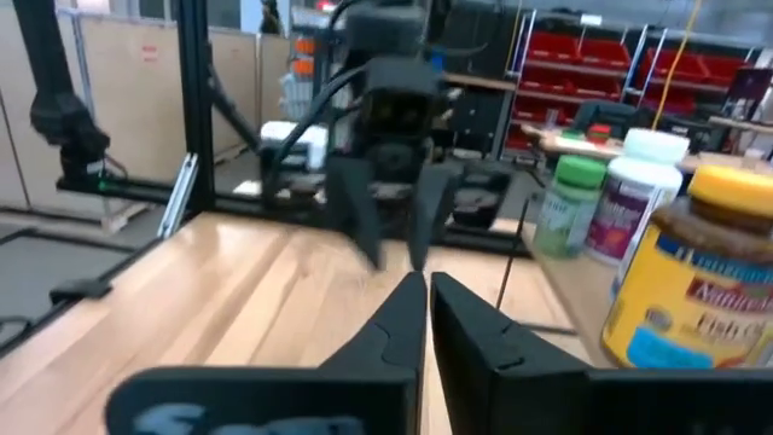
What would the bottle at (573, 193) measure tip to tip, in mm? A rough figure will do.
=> Approximately 102 millimetres
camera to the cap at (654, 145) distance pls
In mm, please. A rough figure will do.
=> Approximately 354 millimetres
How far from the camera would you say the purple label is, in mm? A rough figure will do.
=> Approximately 368 millimetres
